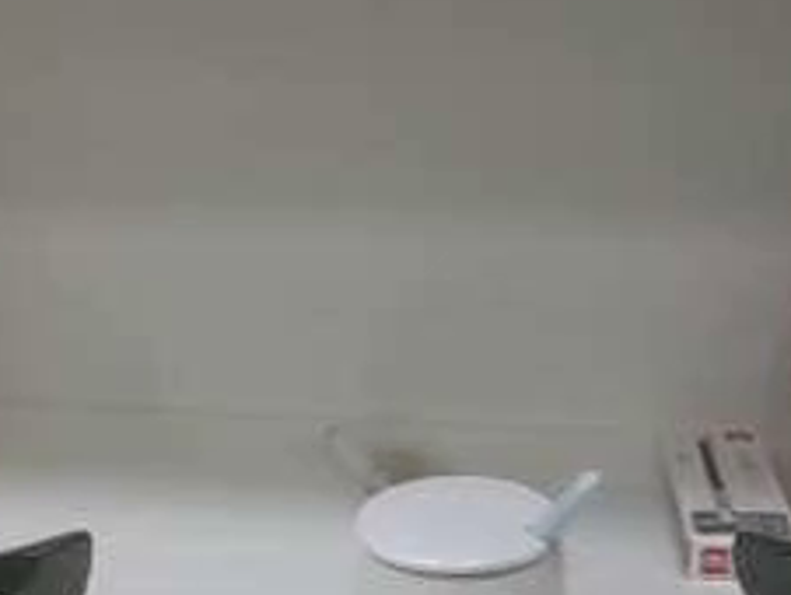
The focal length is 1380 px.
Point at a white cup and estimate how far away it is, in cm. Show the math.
Position in the image: (460, 589)
Opposite edges: (358, 577), (561, 577)
Span in the image = 561 - 358 = 203 px
Real span ≈ 8.0 cm
Depth = focal length · real span / span in the image = 1380 · 8.0 / 203 = 54.4 cm
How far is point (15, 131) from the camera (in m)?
0.898
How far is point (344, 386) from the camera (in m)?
0.898
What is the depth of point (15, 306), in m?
0.932
